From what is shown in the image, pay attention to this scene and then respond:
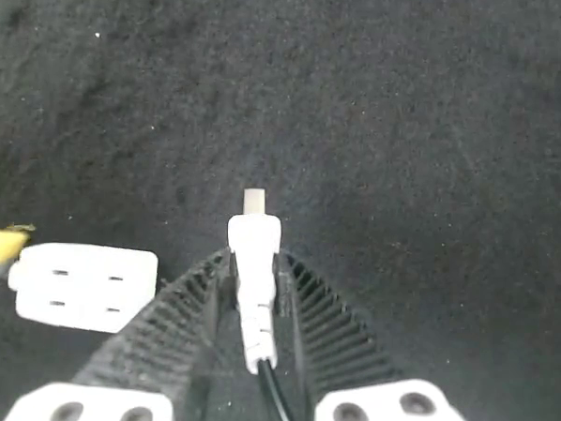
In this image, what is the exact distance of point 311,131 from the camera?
7.08 inches

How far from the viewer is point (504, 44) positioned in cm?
18.0

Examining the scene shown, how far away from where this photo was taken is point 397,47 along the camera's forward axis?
0.592 feet

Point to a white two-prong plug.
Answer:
[254, 233]

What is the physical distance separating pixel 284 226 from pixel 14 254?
111mm

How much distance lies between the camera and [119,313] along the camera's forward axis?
0.535ft

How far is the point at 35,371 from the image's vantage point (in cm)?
17.9

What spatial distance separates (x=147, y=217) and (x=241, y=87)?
68mm

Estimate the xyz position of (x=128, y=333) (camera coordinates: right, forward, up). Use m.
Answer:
(-0.033, 0.093, -0.027)

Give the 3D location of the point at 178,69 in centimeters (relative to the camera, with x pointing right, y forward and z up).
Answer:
(-4.3, 18.1, 6.0)

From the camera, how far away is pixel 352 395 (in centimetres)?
7.7

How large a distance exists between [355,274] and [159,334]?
0.102 metres

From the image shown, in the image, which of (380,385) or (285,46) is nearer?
(380,385)

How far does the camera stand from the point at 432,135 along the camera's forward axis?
17.9 cm

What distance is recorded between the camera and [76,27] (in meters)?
0.182

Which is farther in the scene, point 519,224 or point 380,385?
point 519,224

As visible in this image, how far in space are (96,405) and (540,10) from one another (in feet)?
0.700
